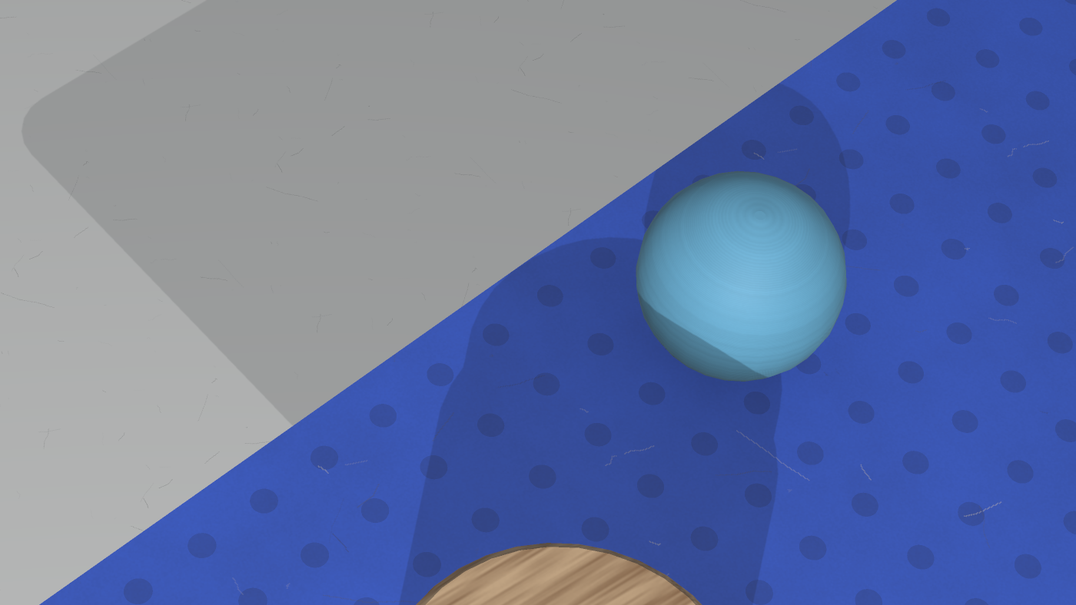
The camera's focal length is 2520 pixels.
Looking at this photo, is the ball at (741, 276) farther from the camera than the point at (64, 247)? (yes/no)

No

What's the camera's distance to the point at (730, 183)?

66.7 cm

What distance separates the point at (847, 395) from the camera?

69.8 cm

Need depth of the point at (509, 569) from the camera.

52.3 cm

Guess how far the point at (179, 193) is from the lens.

154.5 cm

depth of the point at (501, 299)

70.3 cm

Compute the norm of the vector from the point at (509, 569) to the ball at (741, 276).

15.5 cm

